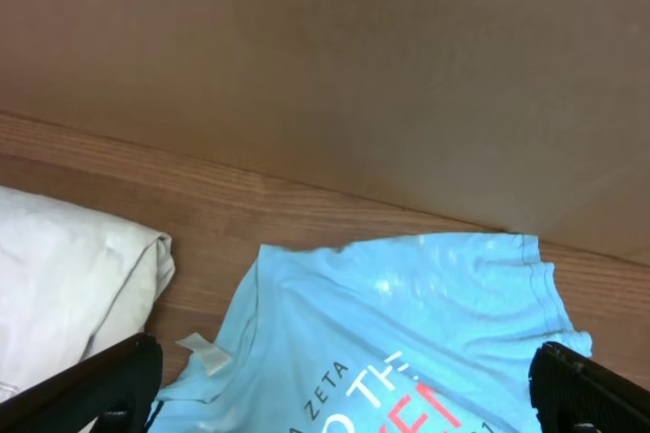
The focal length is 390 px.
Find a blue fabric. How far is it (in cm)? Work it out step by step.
Location: (384, 332)
Edge pixels: (220, 333), (578, 333)
Span in pixels = 578 - 220 = 358 px
True span ≈ 38.1 cm
Depth = focal length × true span / span in pixels = 390 × 38.1 / 358 = 41.5 cm
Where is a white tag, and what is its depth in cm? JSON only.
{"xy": [212, 356], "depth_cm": 37.2}
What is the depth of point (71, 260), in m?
0.325
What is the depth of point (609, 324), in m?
0.439
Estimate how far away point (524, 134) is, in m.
0.280
